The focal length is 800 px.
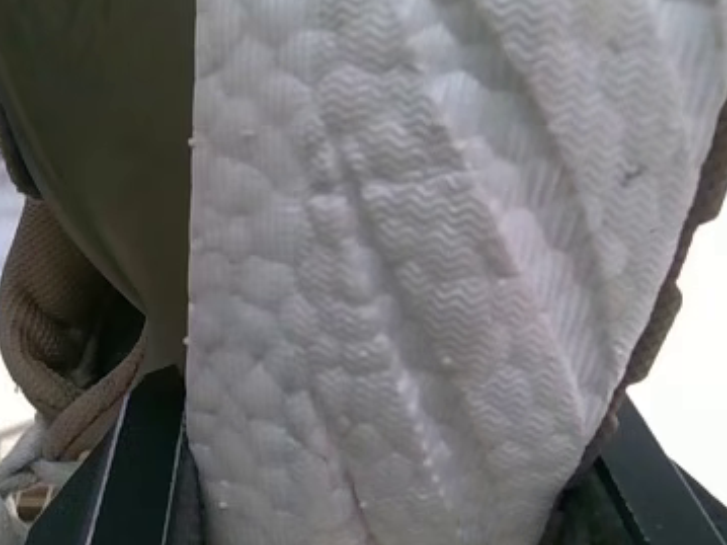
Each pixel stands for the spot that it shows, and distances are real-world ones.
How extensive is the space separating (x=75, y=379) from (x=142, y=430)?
0.041 m

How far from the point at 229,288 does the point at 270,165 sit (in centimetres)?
1.0

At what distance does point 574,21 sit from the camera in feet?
0.195

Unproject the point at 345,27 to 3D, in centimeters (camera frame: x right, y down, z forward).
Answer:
(-0.1, -1.8, 5.9)

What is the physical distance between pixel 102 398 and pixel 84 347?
0.048ft

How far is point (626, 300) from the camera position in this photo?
63mm

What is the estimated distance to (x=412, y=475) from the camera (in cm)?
6.4

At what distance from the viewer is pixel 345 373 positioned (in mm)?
62

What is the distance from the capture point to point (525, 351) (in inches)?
2.43

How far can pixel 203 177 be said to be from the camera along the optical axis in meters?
0.063

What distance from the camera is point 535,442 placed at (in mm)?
65

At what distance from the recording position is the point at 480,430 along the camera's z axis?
0.063 meters

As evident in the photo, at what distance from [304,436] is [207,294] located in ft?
0.046

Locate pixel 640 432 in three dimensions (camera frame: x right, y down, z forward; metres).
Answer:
(0.025, 0.015, 0.073)

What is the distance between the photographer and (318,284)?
61mm

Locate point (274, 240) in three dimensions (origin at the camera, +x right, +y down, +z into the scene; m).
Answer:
(-0.007, -0.002, 0.062)
